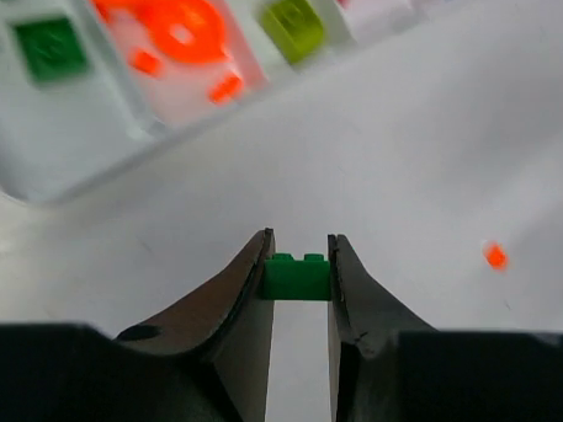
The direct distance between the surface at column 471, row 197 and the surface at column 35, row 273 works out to 34.4 cm.
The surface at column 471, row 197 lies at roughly 42.5 cm from the camera.
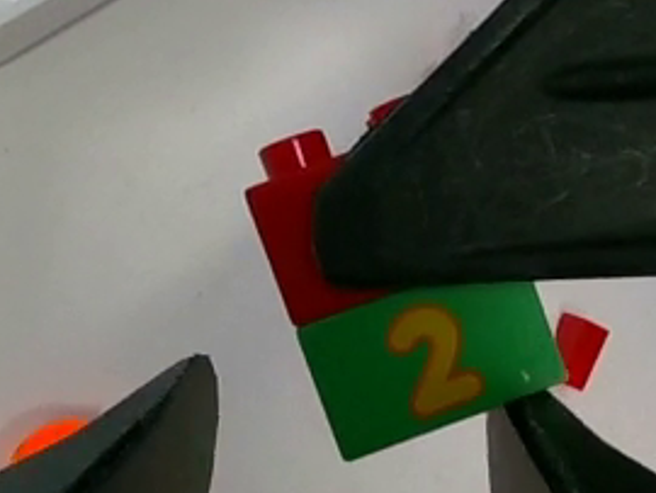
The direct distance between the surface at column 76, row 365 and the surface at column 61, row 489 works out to 25.8 cm.
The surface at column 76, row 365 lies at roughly 34.1 cm from the camera.
